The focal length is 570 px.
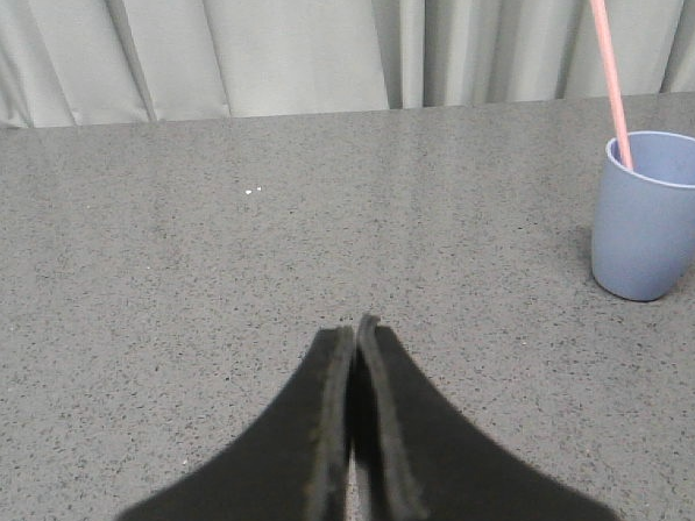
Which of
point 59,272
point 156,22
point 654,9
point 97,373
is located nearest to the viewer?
point 97,373

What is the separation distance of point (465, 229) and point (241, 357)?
225mm

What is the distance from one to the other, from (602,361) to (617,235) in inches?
3.39

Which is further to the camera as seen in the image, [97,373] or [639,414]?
[97,373]

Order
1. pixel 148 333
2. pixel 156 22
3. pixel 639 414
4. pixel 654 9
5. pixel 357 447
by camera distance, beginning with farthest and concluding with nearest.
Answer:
1. pixel 654 9
2. pixel 156 22
3. pixel 148 333
4. pixel 639 414
5. pixel 357 447

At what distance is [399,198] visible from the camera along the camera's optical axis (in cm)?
53.8

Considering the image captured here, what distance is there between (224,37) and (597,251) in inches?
18.44

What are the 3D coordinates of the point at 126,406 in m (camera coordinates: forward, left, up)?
(0.358, 0.135, -0.089)

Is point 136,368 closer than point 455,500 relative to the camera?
No

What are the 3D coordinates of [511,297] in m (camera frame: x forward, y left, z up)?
(0.426, -0.122, -0.027)

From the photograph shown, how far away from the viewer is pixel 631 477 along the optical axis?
31.2 cm

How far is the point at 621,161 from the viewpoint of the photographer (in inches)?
15.79

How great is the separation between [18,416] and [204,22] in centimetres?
44.8

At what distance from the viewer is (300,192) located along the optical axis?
0.552 meters

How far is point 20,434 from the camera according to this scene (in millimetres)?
344

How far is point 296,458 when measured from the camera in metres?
0.071

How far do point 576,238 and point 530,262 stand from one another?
0.184 ft

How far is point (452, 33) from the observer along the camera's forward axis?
67.6cm

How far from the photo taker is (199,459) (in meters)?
0.327

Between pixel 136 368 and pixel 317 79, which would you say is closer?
pixel 136 368

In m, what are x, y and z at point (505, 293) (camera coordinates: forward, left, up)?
(0.429, -0.119, -0.025)

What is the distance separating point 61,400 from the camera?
362 mm

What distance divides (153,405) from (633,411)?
28.9cm
